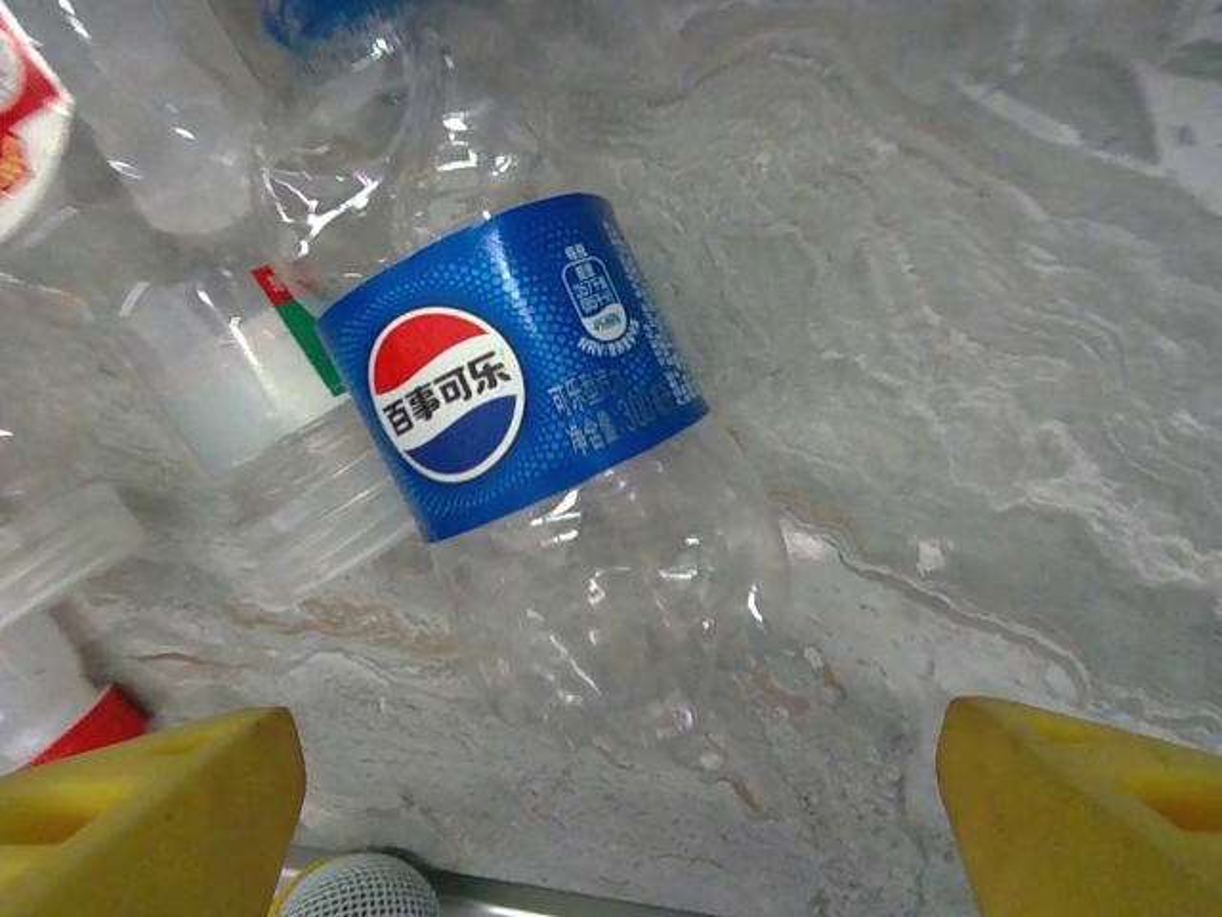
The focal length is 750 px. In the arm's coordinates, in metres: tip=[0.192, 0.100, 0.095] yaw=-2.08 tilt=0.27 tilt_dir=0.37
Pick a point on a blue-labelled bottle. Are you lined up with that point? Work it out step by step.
Blue-labelled bottle: pixel (596, 516)
Going straight down, the gripper lands at: (694, 515)
Gap right in the picture ≈ -0.023 m
Gap up in the picture ≈ -0.002 m
Picture right, in the arm's axes = (cos(yaw), sin(yaw)) = (cos(-2.08), sin(-2.08)) = (-0.487, -0.873)
Picture up, in the arm's axes = (-sin(yaw), cos(yaw)) = (0.873, -0.487)
Move = gap right × picture right + gap up × picture up = -0.023 × (-0.487, -0.873) + (-0.002) × (0.873, -0.487) = (0.009, 0.021) m
New position = tip + move = (0.192, 0.100) + (0.009, 0.021) = (0.201, 0.121) m
Length of the move = √(0.009² + 0.021²) = 0.023 m
Lined up (within 0.02 m)? 0.023 ≥ 0.02, so no
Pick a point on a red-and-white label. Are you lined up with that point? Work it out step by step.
Red-and-white label: pixel (35, 104)
Going straight down, the gripper lands at: (694, 515)
Gap right in the picture ≈ -0.093 m
Gap up in the picture ≈ 0.082 m
Picture right, in the arm's axes = (cos(yaw), sin(yaw)) = (cos(-2.08), sin(-2.08)) = (-0.487, -0.873)
Picture up, in the arm's axes = (-sin(yaw), cos(yaw)) = (0.873, -0.487)
Move = gap right × picture right + gap up × picture up = -0.093 × (-0.487, -0.873) + 0.082 × (0.873, -0.487) = (0.117, 0.041) m
New position = tip + move = (0.192, 0.100) + (0.117, 0.041) = (0.309, 0.141) m
Length of the move = √(0.117² + 0.041²) = 0.124 m
Lined up (within 0.02 m)? 0.124 ≥ 0.02, so no
